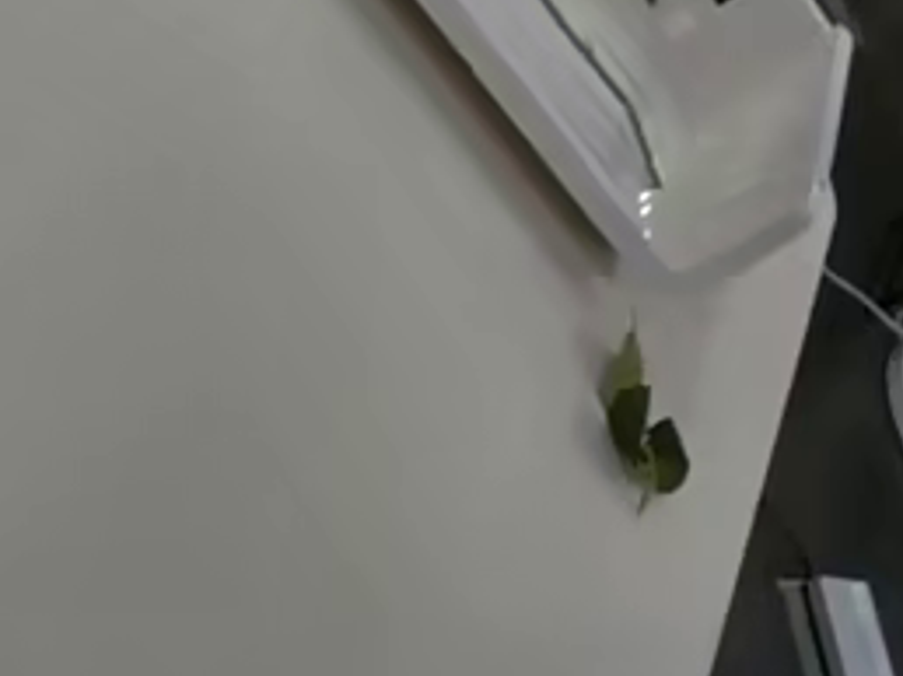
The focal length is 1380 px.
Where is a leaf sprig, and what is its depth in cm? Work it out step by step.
Pixel: (652, 453)
Edges: (613, 357), (667, 493)
Apparent size = √((667 - 613)² + (493 - 357)²) = 146 px
Physical size ≈ 8.4 cm
Depth = focal length × physical size / apparent size = 1380 × 8.4 / 146 = 79.4 cm
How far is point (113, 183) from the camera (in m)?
0.549
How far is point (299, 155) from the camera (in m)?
0.643
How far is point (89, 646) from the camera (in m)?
0.460
